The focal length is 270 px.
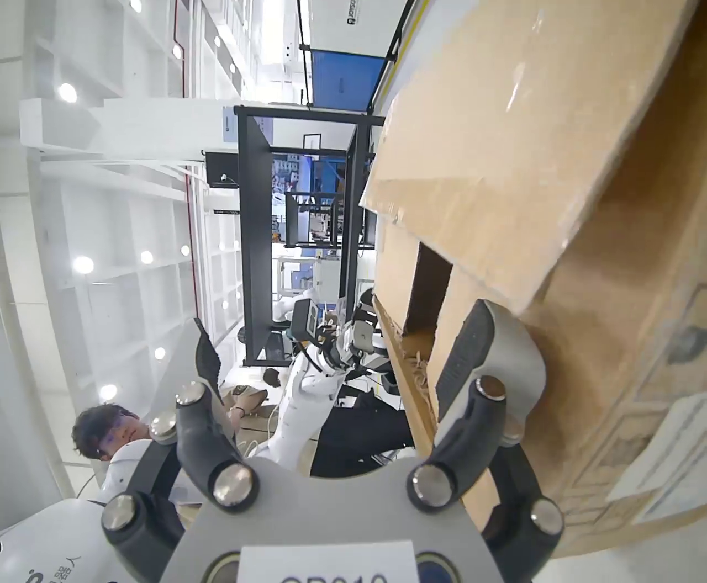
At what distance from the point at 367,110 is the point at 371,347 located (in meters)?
3.424

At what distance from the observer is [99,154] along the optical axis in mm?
2968

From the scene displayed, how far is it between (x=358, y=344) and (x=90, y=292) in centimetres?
432.8

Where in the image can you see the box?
(552, 165)

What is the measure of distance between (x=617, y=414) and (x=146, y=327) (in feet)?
16.693

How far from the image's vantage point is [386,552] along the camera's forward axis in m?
0.046

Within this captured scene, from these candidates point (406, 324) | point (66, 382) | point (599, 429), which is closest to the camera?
point (599, 429)

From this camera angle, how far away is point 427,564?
0.047 metres

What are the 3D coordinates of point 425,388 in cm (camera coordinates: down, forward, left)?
(8.2, 21.1, -6.3)

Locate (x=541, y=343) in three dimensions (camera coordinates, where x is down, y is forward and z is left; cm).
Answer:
(2.3, 10.1, -7.5)

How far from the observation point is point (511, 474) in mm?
71

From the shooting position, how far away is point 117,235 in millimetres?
3714

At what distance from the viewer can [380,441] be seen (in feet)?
2.697

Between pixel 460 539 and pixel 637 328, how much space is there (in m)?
0.073

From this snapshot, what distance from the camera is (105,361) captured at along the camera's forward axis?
343.8 cm

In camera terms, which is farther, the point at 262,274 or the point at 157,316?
the point at 157,316

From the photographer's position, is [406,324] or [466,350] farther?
[406,324]

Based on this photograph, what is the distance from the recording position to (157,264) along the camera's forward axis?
4.184m
